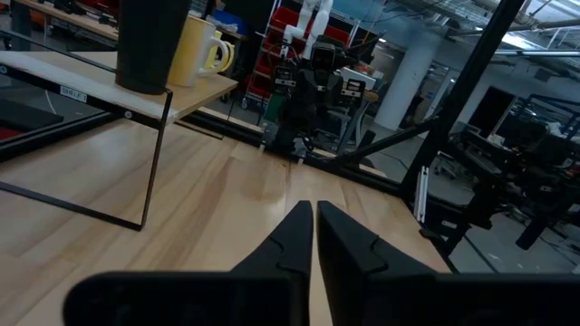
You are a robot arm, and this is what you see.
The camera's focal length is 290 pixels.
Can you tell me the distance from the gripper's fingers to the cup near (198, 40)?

~40.7 centimeters.

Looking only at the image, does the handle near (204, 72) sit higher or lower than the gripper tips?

Higher.

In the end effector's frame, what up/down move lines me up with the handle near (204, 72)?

Up: 3.6 centimeters.

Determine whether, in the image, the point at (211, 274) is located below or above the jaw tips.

Below.

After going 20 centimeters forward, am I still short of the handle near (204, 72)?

Yes.

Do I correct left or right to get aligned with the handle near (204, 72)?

Left.

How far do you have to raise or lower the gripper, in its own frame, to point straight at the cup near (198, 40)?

Up: 8.3 centimeters.

